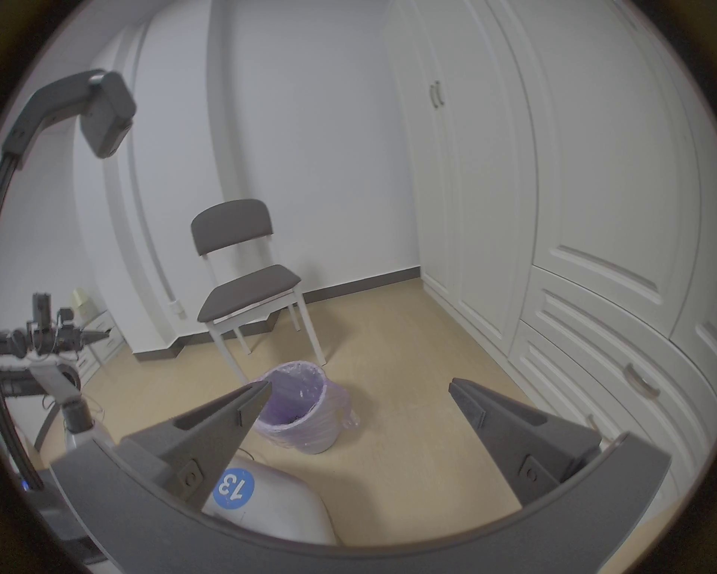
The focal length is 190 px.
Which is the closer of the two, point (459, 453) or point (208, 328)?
point (459, 453)

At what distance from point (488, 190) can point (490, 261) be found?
0.791 ft

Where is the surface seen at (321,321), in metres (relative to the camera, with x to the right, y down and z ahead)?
(-0.231, 0.217, 1.200)

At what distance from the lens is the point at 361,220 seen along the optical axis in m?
1.285

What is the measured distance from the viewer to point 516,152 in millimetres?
352

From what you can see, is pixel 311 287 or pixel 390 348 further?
pixel 311 287

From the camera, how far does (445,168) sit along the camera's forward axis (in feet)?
2.272

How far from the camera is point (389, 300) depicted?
1.285 metres

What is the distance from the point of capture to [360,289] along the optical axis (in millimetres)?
1491

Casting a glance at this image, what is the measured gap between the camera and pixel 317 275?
139.3 cm

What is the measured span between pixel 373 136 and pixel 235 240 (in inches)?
41.40

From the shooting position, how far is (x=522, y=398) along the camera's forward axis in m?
0.485

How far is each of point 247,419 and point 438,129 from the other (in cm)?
98.7

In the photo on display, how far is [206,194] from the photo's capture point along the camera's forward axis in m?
0.820

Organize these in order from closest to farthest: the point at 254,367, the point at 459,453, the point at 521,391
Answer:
the point at 459,453
the point at 521,391
the point at 254,367

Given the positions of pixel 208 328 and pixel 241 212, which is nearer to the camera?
pixel 208 328

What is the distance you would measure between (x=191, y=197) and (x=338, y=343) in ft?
3.786

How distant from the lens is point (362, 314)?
1.200 m

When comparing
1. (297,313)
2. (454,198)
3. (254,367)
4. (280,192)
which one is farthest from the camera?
(297,313)

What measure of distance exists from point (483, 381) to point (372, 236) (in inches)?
42.87

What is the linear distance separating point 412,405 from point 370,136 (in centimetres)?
146.9

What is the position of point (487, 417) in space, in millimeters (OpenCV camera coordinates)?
(54, 54, 62)

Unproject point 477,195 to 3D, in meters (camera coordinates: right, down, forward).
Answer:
(0.415, -0.318, 0.567)
